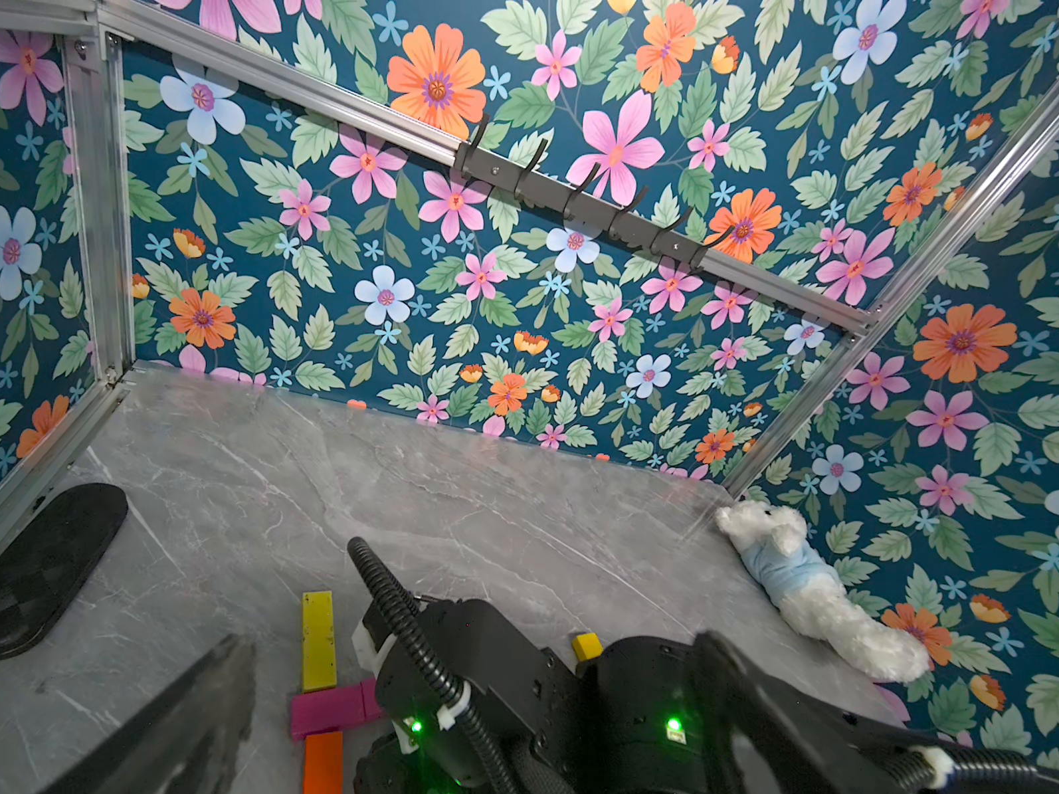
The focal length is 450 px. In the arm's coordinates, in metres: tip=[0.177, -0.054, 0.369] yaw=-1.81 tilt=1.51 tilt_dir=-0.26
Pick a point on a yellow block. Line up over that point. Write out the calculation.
Yellow block: pixel (319, 607)
Where the gripper would land: below the image
Gap right in the image ~ -0.046 m
Gap up in the image ~ 0.231 m
Image right, in the arm's axes = (cos(yaw), sin(yaw)) = (cos(-1.81), sin(-1.81)) = (-0.237, -0.972)
Image up, in the arm's axes = (-sin(yaw), cos(yaw)) = (0.972, -0.237)
Move = gap right * image right + gap up * image up = -0.046 * (-0.237, -0.972) + 0.231 * (0.972, -0.237) = (0.235, -0.010) m
New position = tip + move = (0.177, -0.054) + (0.235, -0.010) = (0.412, -0.064) m
Distance to move = sqrt(0.235**2 + (-0.010)**2) = 0.235 m
Lined up before moving (within 0.02 m)? 0.235 >= 0.02, so no
